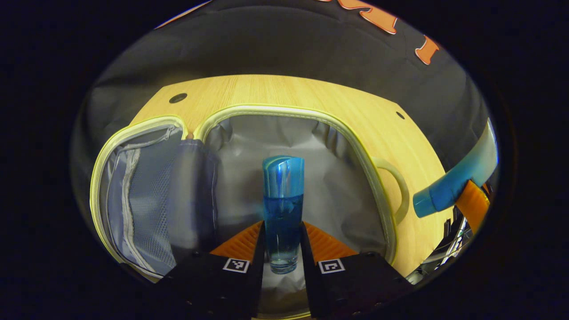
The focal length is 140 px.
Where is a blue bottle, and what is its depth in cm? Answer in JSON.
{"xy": [282, 209], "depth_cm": 11.8}
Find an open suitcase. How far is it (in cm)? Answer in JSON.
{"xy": [249, 110], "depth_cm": 21.5}
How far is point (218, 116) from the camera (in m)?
0.201
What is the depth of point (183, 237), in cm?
9.3
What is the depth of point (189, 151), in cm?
15.0
